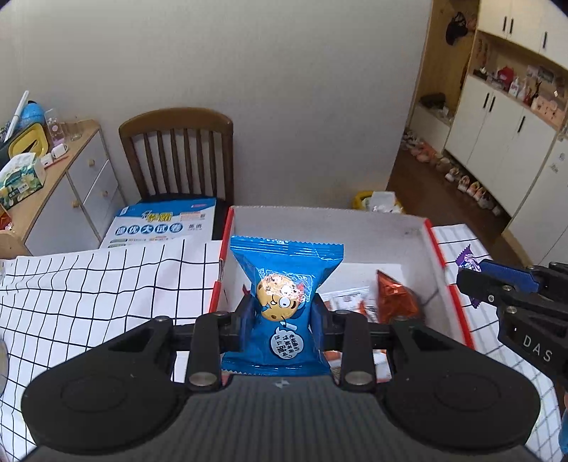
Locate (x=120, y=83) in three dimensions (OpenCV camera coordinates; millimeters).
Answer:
(-566, -542, 698)

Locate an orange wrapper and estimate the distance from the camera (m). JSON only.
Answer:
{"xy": [394, 299], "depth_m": 0.321}

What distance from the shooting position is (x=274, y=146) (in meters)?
1.04

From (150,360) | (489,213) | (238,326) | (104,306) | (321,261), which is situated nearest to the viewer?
(150,360)

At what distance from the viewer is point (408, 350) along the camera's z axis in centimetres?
6.9

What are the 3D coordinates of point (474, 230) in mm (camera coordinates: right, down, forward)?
(1496, -46, 1650)

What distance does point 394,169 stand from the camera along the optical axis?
213.3cm

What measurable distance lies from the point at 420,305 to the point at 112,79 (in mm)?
1080

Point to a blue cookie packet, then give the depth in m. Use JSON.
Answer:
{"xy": [284, 281], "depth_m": 0.139}

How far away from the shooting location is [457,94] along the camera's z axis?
2.03 m

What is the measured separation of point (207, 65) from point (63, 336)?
87.5 cm

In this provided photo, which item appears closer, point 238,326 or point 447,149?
point 238,326

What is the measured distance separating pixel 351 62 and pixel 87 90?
1.00m

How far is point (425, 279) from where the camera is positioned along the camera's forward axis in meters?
0.34

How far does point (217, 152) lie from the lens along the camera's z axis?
922 mm

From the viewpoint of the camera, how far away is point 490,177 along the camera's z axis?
1648 millimetres

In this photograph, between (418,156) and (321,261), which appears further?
(418,156)

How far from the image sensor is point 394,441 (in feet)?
0.12

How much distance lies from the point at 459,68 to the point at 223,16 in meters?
2.60

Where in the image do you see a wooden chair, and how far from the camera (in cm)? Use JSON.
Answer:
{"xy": [176, 118], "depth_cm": 82.2}
